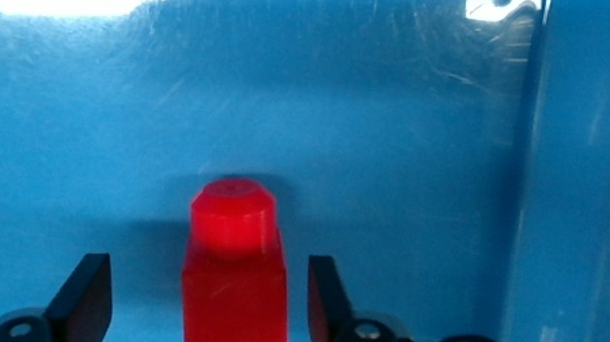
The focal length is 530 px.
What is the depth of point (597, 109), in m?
0.158
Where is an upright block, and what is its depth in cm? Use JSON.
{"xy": [232, 299], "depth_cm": 15.3}
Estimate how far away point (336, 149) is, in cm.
18.0
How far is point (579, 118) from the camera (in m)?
0.163
